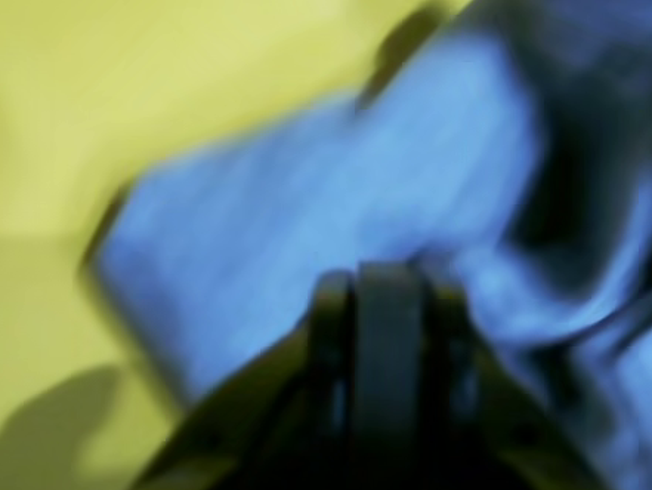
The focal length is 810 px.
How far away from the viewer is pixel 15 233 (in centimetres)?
16.8

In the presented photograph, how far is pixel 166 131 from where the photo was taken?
190 mm

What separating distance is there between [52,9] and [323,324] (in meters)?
0.112

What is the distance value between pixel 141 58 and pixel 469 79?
86 mm

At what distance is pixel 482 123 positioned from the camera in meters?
0.224

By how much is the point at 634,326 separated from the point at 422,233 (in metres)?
0.081

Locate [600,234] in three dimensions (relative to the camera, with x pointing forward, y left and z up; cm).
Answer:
(23.4, -8.1, 0.3)

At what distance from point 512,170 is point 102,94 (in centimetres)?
11.1

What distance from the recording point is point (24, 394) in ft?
0.534

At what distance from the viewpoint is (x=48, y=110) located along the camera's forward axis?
17.7cm

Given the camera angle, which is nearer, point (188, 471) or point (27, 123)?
point (188, 471)

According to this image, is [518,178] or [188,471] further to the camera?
[518,178]

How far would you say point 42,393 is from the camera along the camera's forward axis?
0.164 metres

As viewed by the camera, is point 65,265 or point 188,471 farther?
point 65,265

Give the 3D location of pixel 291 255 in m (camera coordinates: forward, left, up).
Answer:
(0.189, 0.008, -0.003)

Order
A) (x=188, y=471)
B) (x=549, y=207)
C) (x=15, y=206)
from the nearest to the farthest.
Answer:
(x=188, y=471), (x=15, y=206), (x=549, y=207)

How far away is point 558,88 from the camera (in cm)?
23.9

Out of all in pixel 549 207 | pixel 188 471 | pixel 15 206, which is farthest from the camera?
pixel 549 207

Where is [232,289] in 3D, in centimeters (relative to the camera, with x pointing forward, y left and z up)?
(18.0, 2.0, -1.0)

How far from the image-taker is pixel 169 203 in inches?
6.93

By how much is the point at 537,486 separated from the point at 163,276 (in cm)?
11.4

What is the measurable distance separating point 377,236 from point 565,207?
0.226 ft

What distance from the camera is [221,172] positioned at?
0.182 meters
